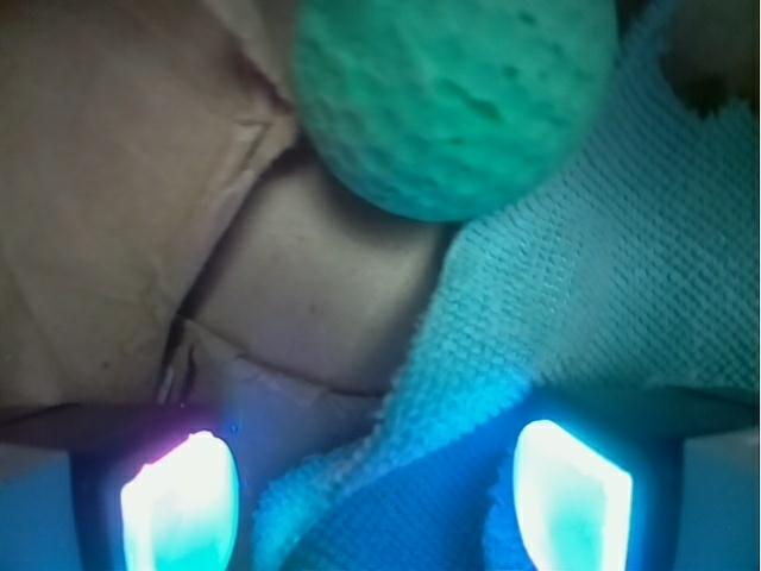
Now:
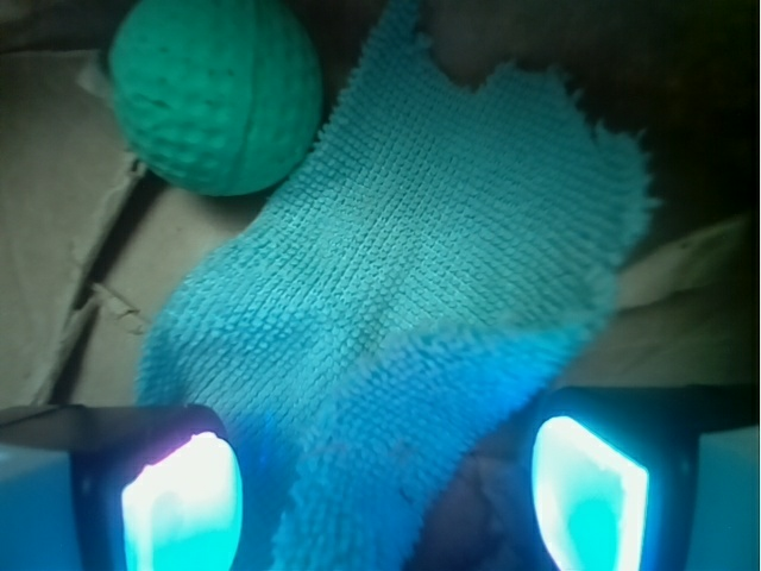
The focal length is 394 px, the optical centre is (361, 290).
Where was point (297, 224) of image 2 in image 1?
[510, 256]
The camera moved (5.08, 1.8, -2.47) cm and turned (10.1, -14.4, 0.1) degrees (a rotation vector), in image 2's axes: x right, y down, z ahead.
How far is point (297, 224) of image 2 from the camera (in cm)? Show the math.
Match in image 1: (510, 256)
Lens distortion: small
Without the rotation = (510, 256) rotated by (-10.1, 14.4, -0.1) degrees = (638, 326)
Parallax in x = 638 - 297 = 341 px
Pixels from centre = 638 - 361 = 277 px
Depth = (focal length * move right - pixels from centre * move ahead) / parallax = (394 * 5.08 - 277 * (-2.47)) / 341 = (2001.52 - (-684.19)) / 341 = 2685.71 / 341 = 7.9 cm
